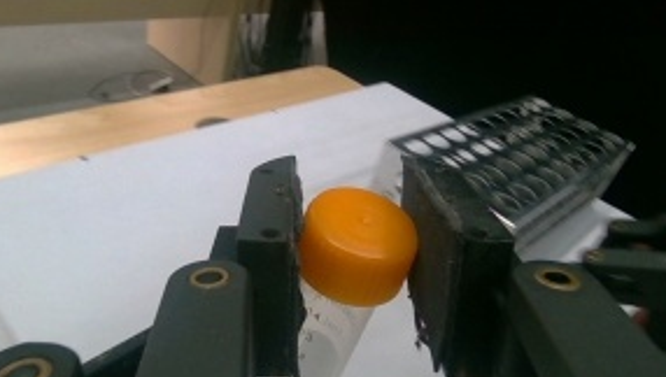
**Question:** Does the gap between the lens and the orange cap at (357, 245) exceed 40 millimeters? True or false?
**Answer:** true

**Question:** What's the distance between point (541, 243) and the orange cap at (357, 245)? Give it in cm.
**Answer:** approximately 38.4 centimeters

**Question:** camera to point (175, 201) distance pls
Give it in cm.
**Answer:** approximately 35.8 centimeters

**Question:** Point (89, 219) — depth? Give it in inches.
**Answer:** approximately 12.6 inches

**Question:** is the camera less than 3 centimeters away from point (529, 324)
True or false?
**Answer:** false

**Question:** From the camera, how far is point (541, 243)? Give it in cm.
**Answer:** approximately 43.5 centimeters

